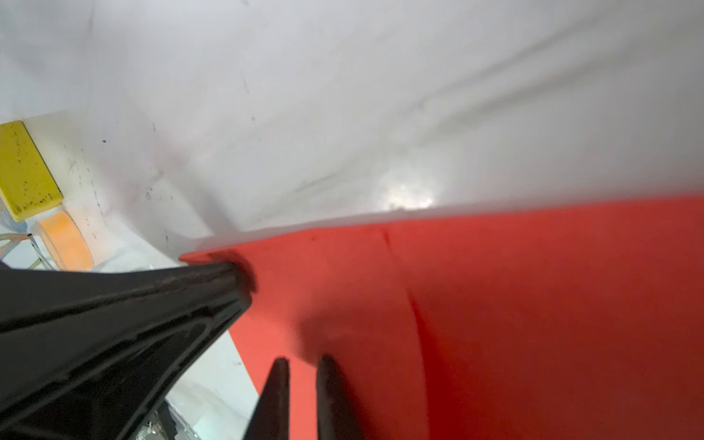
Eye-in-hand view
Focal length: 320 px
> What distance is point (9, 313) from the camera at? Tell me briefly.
Somewhere near 0.065 meters.
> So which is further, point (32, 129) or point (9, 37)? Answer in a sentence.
My answer is point (32, 129).
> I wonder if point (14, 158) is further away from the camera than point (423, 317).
yep
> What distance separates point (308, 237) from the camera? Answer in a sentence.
I'd estimate 0.078 meters.
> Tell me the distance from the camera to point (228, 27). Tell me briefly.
Roughly 0.060 meters.
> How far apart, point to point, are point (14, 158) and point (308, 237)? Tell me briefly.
Around 0.251 meters, point to point.
